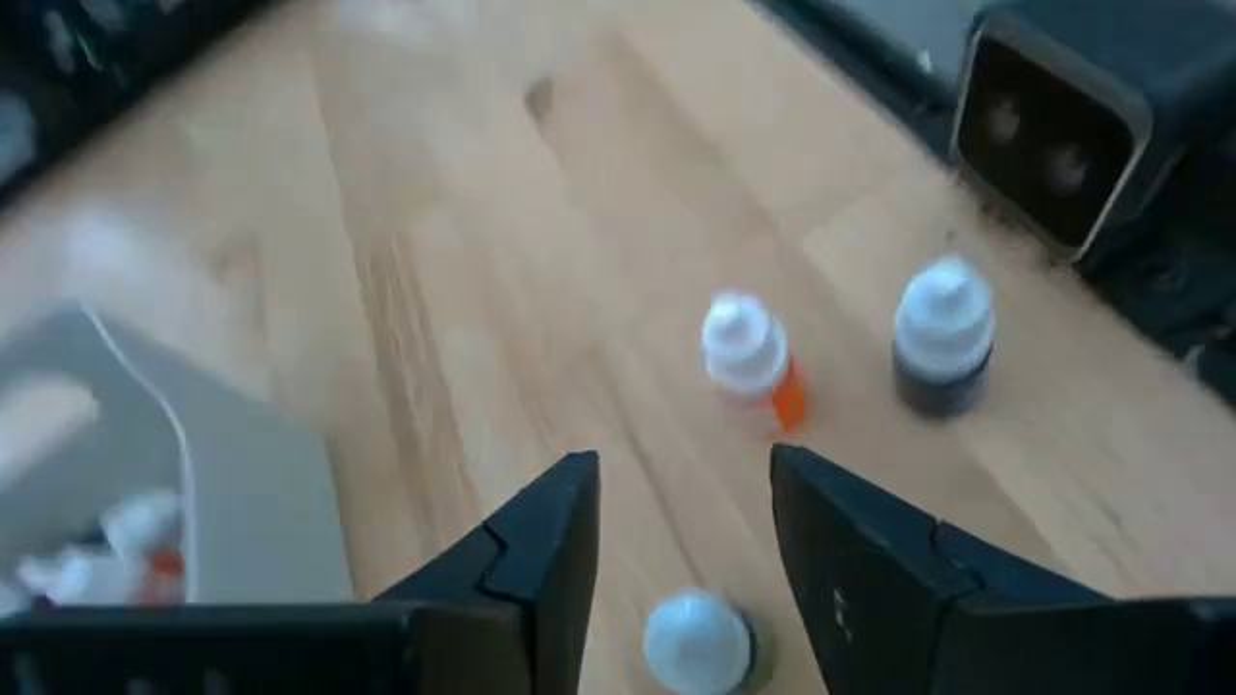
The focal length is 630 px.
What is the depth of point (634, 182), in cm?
22.5
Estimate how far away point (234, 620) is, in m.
0.035
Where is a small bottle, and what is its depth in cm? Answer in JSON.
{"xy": [748, 360], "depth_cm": 12.8}
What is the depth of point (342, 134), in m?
0.321
